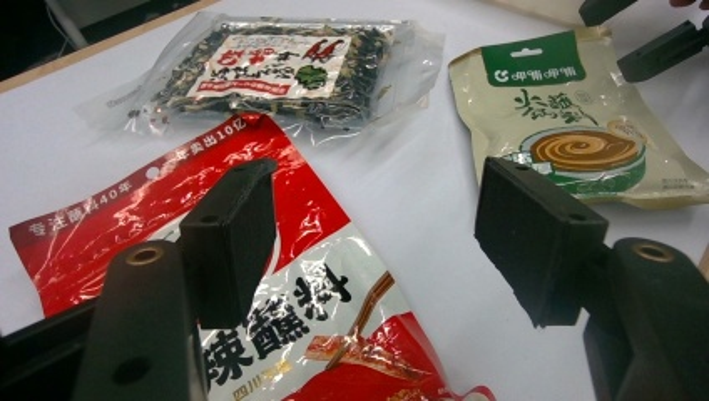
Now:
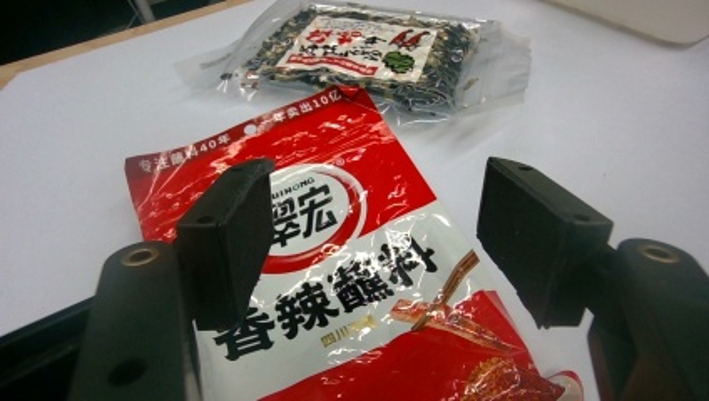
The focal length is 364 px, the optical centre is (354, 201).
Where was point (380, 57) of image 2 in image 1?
[292, 74]
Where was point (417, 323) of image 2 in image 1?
[332, 360]
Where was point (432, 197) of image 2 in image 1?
[346, 220]
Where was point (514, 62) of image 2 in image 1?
[425, 64]
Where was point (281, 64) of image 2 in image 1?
[192, 93]
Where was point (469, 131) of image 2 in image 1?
[387, 140]
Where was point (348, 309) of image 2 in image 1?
[262, 356]
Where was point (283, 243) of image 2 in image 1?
hidden
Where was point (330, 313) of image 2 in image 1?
[244, 362]
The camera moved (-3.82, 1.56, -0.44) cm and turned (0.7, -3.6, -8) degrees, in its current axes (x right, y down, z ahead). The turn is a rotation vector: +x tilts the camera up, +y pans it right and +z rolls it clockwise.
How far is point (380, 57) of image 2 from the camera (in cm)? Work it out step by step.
In image 1: (292, 74)
Lens distortion: small
With the camera's turn undone = (292, 74) rotated by (-0.7, 3.6, 8) degrees = (333, 74)
Parallax in x = 333 - 380 = -47 px
Pixels from centre = 333 - 354 = -21 px
Depth = (focal length * move right - pixels from centre * move ahead) / parallax = (364 * (-3.82) - (-21) * (-0.44)) / (-47) = (-1390.48 - 9.24) / (-47) = -1399.72 / (-47) = 29.8 cm
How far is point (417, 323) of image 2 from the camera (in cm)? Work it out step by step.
In image 1: (332, 360)
Lens distortion: small
With the camera's turn undone = (332, 360) rotated by (-0.7, 3.6, 8) degrees = (333, 362)
Parallax in x = 333 - 417 = -84 px
Pixels from centre = 333 - 354 = -21 px
Depth = (focal length * move right - pixels from centre * move ahead) / parallax = (364 * (-3.82) - (-21) * (-0.44)) / (-84) = (-1390.48 - 9.24) / (-84) = -1399.72 / (-84) = 16.7 cm
